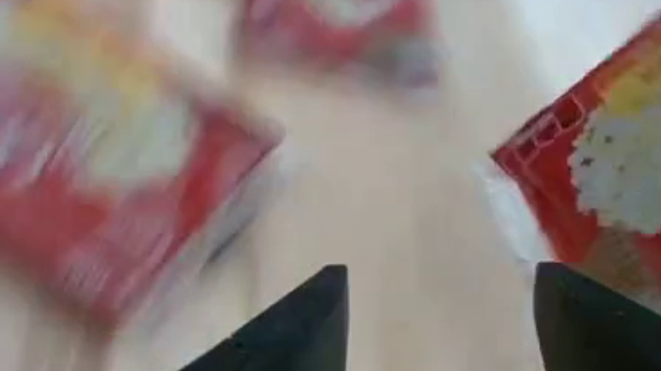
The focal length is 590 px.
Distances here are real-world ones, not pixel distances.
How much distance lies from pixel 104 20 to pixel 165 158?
0.235 feet

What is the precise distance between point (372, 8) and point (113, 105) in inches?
6.51

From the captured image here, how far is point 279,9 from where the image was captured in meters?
0.292

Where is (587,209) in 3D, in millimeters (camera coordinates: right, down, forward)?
(85, 8, 186)

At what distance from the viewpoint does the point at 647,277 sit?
17.6cm

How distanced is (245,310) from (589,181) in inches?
5.07

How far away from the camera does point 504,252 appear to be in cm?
28.2

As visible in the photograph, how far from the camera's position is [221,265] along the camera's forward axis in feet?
0.732

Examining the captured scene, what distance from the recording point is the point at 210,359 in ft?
0.228

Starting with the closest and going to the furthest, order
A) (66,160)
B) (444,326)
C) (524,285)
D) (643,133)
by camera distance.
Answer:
(643,133) < (66,160) < (444,326) < (524,285)

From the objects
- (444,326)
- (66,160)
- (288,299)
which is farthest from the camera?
(444,326)

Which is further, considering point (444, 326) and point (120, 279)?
point (444, 326)

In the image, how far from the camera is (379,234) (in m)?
0.258

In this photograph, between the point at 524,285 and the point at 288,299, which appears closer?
the point at 288,299

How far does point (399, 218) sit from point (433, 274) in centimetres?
3.0

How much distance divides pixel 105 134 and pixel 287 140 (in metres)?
0.079

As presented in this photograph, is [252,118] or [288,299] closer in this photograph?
[288,299]

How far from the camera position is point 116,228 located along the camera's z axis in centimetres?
19.9

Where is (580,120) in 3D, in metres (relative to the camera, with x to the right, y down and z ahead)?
(0.084, -0.022, 0.190)

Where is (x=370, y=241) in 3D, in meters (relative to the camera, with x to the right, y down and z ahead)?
(0.018, 0.024, 0.255)

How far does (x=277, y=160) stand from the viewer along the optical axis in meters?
0.259

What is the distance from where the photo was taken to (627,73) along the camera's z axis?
18.4 centimetres

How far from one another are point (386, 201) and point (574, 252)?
0.330ft
